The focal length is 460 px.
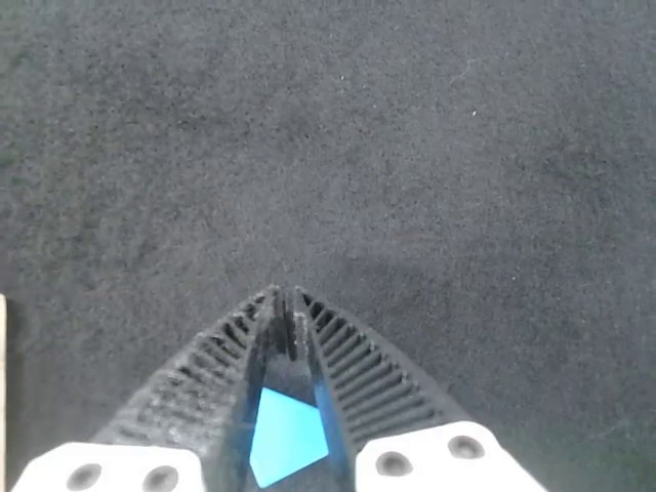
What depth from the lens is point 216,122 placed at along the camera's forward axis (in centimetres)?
16.1

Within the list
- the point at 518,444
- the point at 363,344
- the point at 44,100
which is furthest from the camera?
the point at 44,100

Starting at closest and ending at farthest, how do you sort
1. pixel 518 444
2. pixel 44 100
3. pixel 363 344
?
pixel 363 344, pixel 518 444, pixel 44 100

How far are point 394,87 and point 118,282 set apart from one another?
114mm

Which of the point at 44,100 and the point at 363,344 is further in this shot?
the point at 44,100

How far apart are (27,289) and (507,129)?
168 mm

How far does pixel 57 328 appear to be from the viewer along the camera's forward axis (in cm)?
14.8

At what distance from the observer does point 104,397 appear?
144 mm

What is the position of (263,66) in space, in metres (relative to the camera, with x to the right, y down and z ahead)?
(-0.021, -0.061, 0.165)

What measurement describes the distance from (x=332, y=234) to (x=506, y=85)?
0.265 feet

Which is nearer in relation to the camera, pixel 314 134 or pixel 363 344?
pixel 363 344

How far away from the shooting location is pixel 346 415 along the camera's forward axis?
88mm

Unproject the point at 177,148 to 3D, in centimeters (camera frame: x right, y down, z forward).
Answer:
(-4.9, -3.1, 15.9)

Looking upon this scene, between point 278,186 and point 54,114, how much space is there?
0.268ft

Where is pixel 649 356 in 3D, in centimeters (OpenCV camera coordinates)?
(10.3, 3.7, 14.6)

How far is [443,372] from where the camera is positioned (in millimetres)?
145

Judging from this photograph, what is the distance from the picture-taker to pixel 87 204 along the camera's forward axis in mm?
155

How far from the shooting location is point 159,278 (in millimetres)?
151

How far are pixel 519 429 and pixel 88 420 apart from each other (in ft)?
0.43

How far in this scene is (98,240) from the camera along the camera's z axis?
0.502ft

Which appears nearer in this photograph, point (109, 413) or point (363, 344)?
point (363, 344)

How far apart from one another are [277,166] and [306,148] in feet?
0.04

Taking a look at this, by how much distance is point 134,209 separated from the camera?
155 mm
